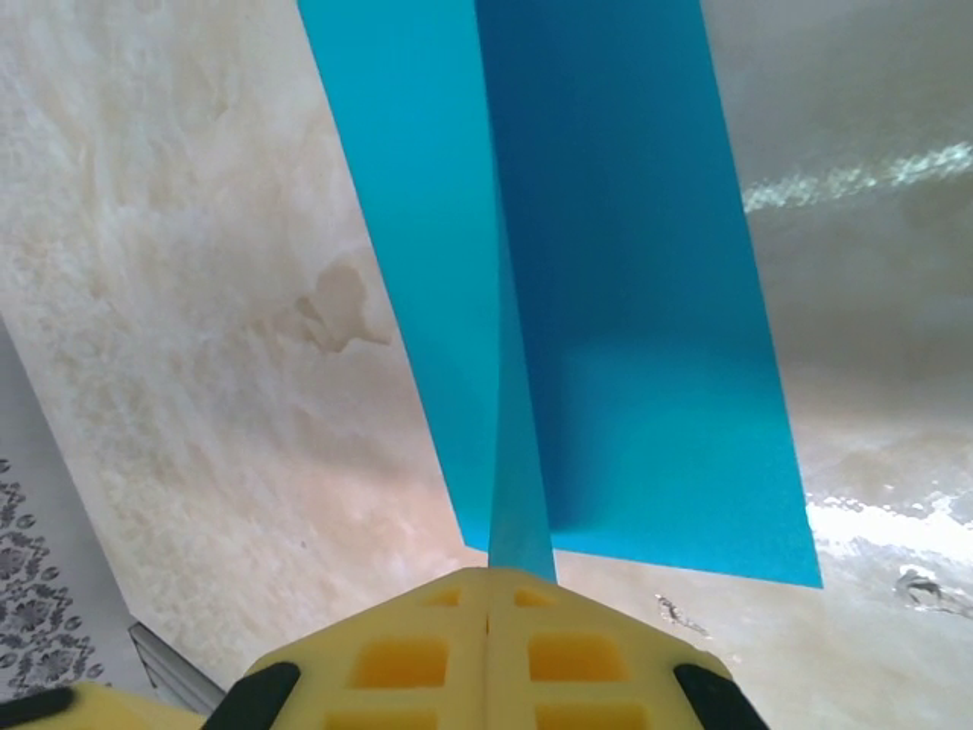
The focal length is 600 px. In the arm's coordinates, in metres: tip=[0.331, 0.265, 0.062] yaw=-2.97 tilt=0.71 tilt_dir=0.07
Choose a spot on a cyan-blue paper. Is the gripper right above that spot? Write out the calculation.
Cyan-blue paper: pixel (538, 155)
Going straight down, the gripper lands at: (641, 469)
Error right in the picture ≈ -0.028 m
Error up in the picture ≈ 0.063 m
Picture right, in the arm's axes = (cos(yaw), sin(yaw)) = (cos(-2.97), sin(-2.97)) = (-0.985, -0.171)
Picture up, in the arm's axes = (-sin(yaw), cos(yaw)) = (0.171, -0.985)
Move = error right × picture right + error up × picture up = -0.028 × (-0.985, -0.171) + 0.063 × (0.171, -0.985) = (0.038, -0.057) m
Goal = tip + move = (0.331, 0.265) + (0.038, -0.057) = (0.369, 0.208) m
Length of the move = √(0.038² + (-0.057)²) = 0.069 m
Lined up (within 0.02 m)? 0.069 ≥ 0.02, so no
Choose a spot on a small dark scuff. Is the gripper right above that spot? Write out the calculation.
Small dark scuff: pixel (671, 612)
Going straight down, the gripper lands at: (641, 469)
Error right in the picture ≈ 0.010 m
Error up in the picture ≈ -0.037 m
Picture right, in the arm's axes = (cos(yaw), sin(yaw)) = (cos(-2.97), sin(-2.97)) = (-0.985, -0.171)
Picture up, in the arm's axes = (-sin(yaw), cos(yaw)) = (0.171, -0.985)
Move = error right × picture right + error up × picture up = 0.010 × (-0.985, -0.171) + (-0.037) × (0.171, -0.985) = (-0.016, 0.035) m
Goal = tip + move = (0.331, 0.265) + (-0.016, 0.035) = (0.315, 0.300) m
Length of the move = √((-0.016)² + 0.035²) = 0.038 m
Lined up (within 0.02 m)? 0.038 ≥ 0.02, so no
